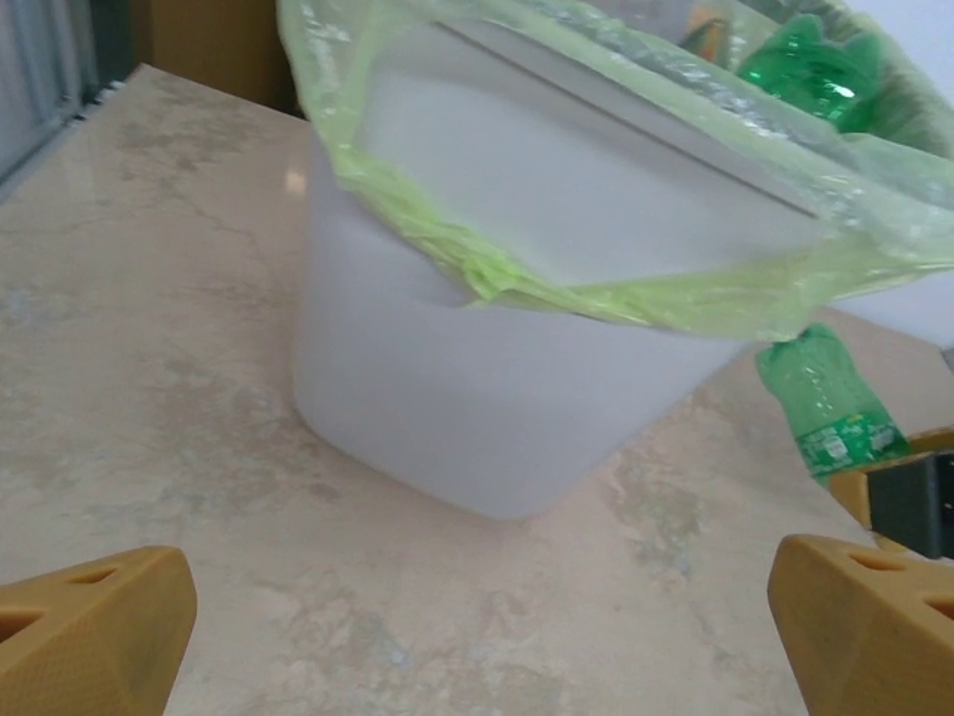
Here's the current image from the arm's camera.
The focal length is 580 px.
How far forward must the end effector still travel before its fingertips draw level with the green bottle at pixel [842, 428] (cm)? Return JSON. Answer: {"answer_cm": 26.6}
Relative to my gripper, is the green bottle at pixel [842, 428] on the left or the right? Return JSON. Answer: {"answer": "right"}
